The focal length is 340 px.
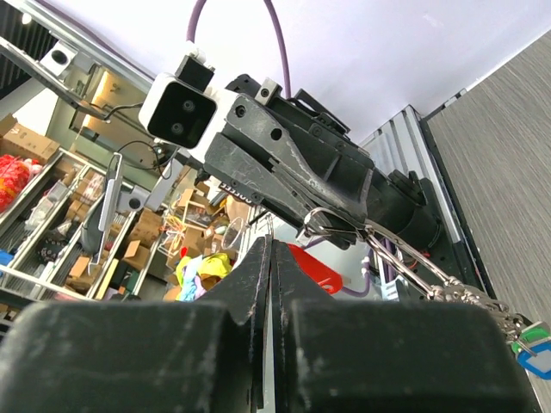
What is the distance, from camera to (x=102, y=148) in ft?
13.007

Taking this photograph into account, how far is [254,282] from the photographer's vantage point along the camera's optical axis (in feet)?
0.295

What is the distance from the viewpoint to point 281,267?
10.2 centimetres

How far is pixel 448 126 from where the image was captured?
1.797 feet

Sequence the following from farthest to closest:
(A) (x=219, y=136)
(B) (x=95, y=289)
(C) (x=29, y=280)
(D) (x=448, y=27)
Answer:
(B) (x=95, y=289), (C) (x=29, y=280), (D) (x=448, y=27), (A) (x=219, y=136)

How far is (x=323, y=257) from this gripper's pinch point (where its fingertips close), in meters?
0.515

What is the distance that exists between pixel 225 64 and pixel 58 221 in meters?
3.257

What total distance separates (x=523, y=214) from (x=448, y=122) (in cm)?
22.9

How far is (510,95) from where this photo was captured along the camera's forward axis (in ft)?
1.568

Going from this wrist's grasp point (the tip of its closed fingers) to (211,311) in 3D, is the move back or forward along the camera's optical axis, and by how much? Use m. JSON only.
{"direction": "back", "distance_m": 0.109}

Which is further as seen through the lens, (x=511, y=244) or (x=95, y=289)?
(x=95, y=289)

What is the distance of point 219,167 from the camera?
8.62 inches

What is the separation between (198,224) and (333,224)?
10.669 ft

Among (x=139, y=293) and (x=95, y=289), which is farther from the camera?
(x=139, y=293)

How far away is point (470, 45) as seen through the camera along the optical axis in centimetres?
57.0

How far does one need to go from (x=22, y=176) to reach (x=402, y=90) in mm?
3471

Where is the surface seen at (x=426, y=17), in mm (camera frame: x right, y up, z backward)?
(246, 310, -548)

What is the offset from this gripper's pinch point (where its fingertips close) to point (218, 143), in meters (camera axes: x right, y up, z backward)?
(-0.035, 0.059, -0.069)

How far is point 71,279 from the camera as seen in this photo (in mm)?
2967

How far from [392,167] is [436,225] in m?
0.192

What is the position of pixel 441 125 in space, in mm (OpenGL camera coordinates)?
(277, 137, -564)

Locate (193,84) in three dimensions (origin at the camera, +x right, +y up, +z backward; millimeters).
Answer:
(-59, 85, -236)

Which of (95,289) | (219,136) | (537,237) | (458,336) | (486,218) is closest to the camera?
(458,336)

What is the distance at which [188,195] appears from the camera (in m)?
3.532

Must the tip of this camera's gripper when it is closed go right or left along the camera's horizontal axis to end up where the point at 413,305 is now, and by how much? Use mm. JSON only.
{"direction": "right", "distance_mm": 17}

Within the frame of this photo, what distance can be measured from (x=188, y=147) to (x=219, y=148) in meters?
0.039

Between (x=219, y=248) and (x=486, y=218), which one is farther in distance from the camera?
(x=219, y=248)
